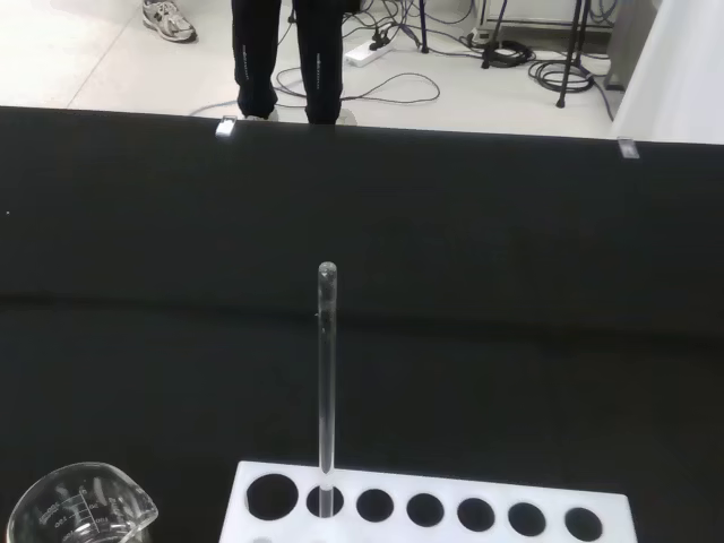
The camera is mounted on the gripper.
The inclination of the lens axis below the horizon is 42 deg.
